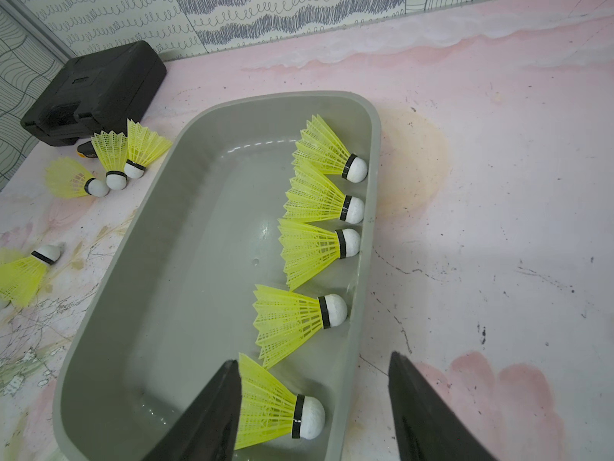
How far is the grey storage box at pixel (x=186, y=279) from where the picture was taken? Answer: 309 mm
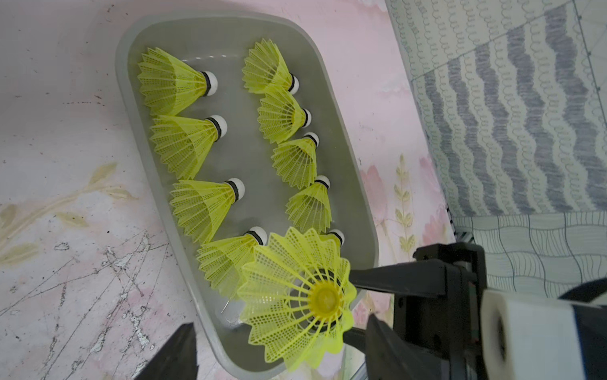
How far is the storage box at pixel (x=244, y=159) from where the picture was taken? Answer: 342 mm
